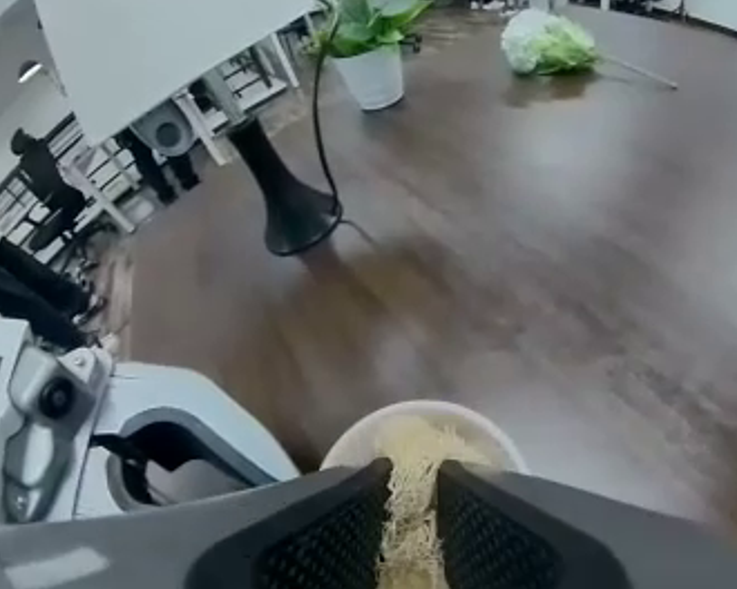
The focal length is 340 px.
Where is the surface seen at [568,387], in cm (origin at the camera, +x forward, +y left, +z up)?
(19.0, -12.8, -6.1)

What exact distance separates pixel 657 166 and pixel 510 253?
20.4 centimetres

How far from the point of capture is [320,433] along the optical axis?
9.26 inches

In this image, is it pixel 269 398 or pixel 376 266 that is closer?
pixel 269 398

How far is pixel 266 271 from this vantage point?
14.41 inches

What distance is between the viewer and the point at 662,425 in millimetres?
151

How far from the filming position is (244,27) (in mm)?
177

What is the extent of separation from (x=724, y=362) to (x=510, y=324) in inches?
6.20

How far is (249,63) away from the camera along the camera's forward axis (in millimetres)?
3360

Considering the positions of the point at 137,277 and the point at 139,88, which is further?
the point at 137,277

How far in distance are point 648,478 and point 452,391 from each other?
136 mm

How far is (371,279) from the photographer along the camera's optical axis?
0.999 feet

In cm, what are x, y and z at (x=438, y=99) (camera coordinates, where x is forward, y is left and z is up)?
(48.0, -10.3, 30.9)

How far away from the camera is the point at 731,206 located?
20.4cm

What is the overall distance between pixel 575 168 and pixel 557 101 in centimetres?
16.6

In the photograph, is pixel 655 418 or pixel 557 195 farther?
pixel 557 195

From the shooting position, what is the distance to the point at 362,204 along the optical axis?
0.38 metres
